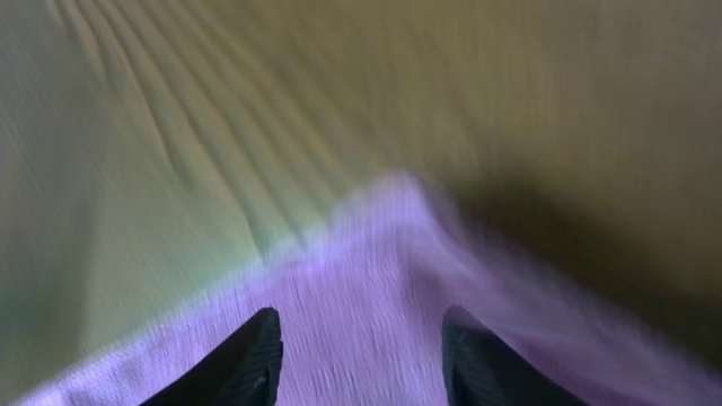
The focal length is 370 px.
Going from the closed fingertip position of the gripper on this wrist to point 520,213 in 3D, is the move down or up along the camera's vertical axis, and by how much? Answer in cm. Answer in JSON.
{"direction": "up", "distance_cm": 3.1}

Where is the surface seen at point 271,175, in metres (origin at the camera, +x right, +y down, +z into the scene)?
(-0.038, -0.011, 0.162)

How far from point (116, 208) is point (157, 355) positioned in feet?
0.262

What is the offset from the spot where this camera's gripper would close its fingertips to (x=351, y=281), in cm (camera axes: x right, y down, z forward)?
(-0.2, -0.4, 4.7)

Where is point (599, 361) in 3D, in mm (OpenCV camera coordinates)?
(75, 50, 112)

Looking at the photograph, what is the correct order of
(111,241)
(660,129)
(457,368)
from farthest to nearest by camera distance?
(111,241) → (660,129) → (457,368)

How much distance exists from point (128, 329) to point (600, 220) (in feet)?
0.685

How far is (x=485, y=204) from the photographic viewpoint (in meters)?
0.130

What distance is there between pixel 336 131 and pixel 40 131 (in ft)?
0.658

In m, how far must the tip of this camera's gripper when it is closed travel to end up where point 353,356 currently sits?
0.049

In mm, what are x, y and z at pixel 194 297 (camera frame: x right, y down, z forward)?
(-75, 44, 167)

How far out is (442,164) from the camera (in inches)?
5.40

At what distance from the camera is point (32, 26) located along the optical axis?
0.242 metres

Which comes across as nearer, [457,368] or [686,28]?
[457,368]

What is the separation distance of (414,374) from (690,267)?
9.2 centimetres

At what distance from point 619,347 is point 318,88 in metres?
0.144

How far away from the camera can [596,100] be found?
0.402ft

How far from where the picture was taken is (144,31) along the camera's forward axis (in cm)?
20.3

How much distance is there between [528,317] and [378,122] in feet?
0.294

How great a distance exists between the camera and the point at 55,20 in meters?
0.234

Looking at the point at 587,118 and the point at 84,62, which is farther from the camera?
the point at 84,62

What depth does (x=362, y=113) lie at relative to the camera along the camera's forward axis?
0.496ft

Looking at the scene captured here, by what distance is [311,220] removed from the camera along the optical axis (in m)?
0.152

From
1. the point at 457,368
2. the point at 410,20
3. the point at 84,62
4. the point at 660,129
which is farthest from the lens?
the point at 84,62

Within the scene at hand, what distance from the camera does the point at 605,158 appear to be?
119 mm

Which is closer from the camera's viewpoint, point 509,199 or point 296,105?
point 509,199

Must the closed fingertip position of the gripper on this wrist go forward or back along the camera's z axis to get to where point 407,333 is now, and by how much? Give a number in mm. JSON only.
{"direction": "forward", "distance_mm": 37}
